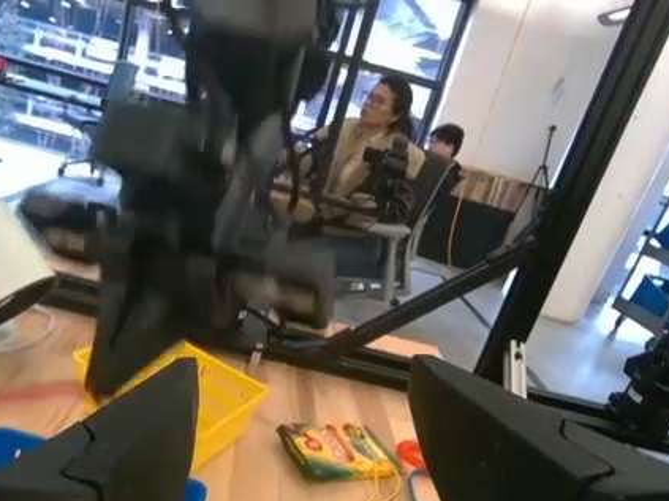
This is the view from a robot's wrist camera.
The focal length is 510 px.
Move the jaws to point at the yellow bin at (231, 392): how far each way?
The offset is 4.4 centimetres to the left and 21.2 centimetres down.

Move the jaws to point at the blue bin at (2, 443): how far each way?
The offset is 18.9 centimetres to the left and 16.2 centimetres down.

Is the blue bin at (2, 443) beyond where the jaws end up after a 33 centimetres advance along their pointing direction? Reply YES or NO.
NO

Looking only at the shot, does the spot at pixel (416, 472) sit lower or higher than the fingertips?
In the shot, the spot at pixel (416, 472) appears lower than the fingertips.

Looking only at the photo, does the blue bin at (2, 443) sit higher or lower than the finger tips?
In the photo, the blue bin at (2, 443) appears lower than the finger tips.

